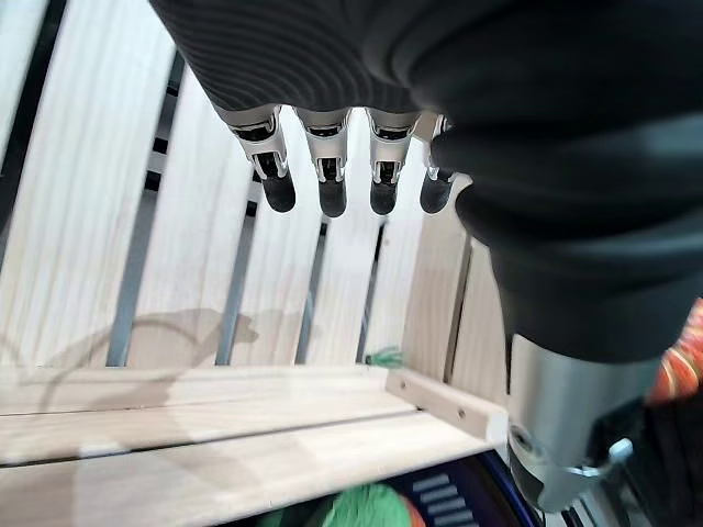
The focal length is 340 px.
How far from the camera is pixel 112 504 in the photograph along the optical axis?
134 millimetres

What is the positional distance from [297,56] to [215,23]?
0.053ft

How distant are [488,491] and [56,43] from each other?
0.55 meters

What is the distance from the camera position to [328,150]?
0.15 metres

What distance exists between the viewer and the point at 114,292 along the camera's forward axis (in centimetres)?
24.0

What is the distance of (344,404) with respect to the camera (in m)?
0.28

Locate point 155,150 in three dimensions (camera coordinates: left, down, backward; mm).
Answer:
(144, -94, -244)

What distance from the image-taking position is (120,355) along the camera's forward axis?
0.24 metres

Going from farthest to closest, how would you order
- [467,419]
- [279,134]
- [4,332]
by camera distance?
1. [467,419]
2. [4,332]
3. [279,134]

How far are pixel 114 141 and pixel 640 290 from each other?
0.29 meters

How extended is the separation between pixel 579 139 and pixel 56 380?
275mm

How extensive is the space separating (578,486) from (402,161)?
0.13 meters

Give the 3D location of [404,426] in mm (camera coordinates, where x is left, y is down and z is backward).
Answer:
(-36, 113, -271)

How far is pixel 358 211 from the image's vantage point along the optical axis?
0.34 metres

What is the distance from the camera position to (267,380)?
0.27 meters

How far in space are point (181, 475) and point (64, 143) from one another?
0.21m

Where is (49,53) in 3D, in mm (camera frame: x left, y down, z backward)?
(189, -141, -207)

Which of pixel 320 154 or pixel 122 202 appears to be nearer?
pixel 320 154

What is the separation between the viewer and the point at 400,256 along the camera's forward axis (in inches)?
14.96

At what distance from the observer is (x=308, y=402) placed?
26.0cm

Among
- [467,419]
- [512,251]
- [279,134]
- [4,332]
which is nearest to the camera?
[512,251]

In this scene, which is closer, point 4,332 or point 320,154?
point 320,154

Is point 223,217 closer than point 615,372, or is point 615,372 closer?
point 615,372
